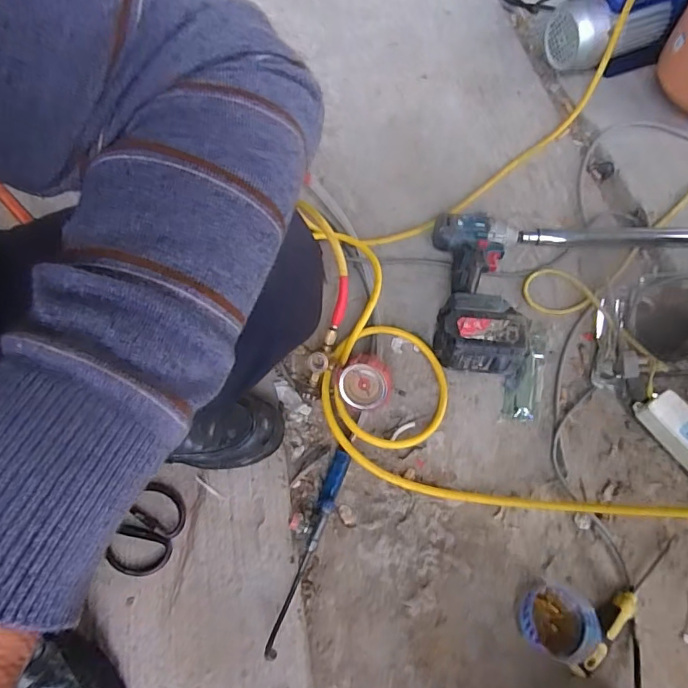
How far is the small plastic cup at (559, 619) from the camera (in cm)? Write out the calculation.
Endpoints: (519, 598), (598, 645)
Actual size ≈ 10.4 cm
Size in the image = √((598 − 519)² + (645 − 598)²) = 92 px
Focal length ≈ 480 px
Depth = focal length × actual size ÷ size in the image = 480 × 10.4 ÷ 92 = 54.3 cm
